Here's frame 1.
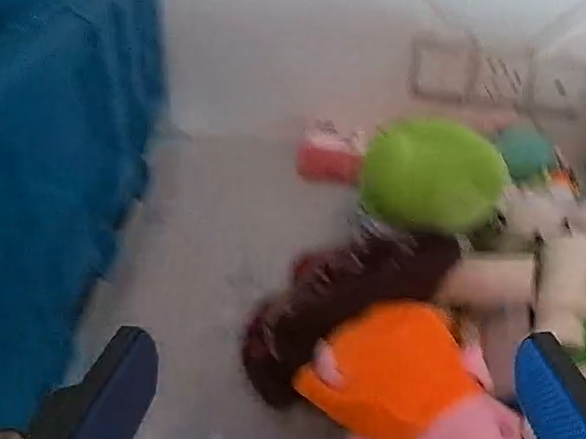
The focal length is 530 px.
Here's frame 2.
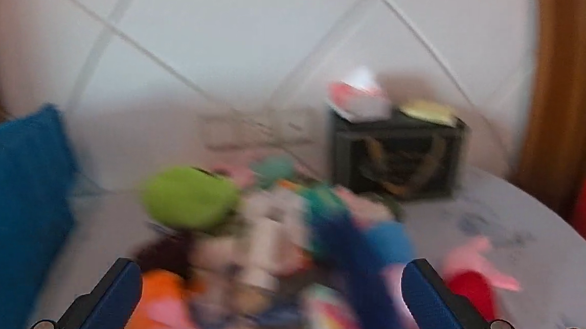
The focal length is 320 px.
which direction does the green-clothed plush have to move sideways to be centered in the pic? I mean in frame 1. left
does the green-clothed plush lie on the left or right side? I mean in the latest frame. left
